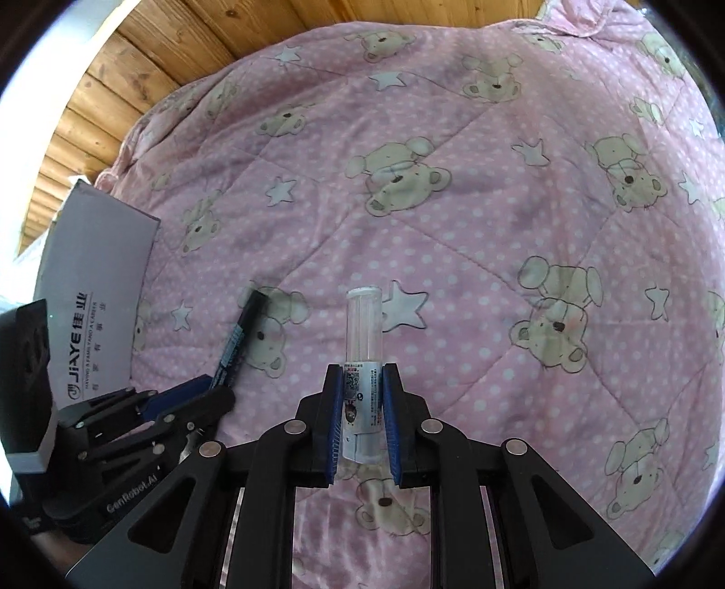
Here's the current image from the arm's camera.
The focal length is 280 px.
[request] Looking at this photo, is the surface at (x=364, y=427) or the surface at (x=452, y=248) farther from where the picture was taken?
[reply] The surface at (x=452, y=248).
[request] distance between the surface at (x=181, y=450) and the surface at (x=364, y=427)? A rough figure will do. Spell it out.
[reply] One hundred two millimetres.
[request] What's the camera's distance to the surface at (x=411, y=116)? A rough figure will do. Spell it out.
[reply] One hundred sixty-six millimetres.
[request] depth from camera for the surface at (x=181, y=450)
A rough figure will do. Spell it out.
[reply] One hundred twelve millimetres.
